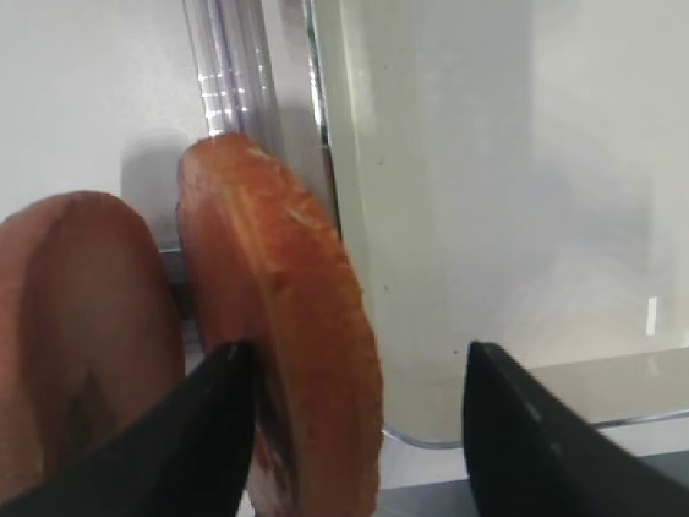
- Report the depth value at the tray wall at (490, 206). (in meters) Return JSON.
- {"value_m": 0.191}
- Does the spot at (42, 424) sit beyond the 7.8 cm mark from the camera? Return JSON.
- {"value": true}
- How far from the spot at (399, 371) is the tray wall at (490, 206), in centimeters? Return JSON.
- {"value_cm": 6.5}
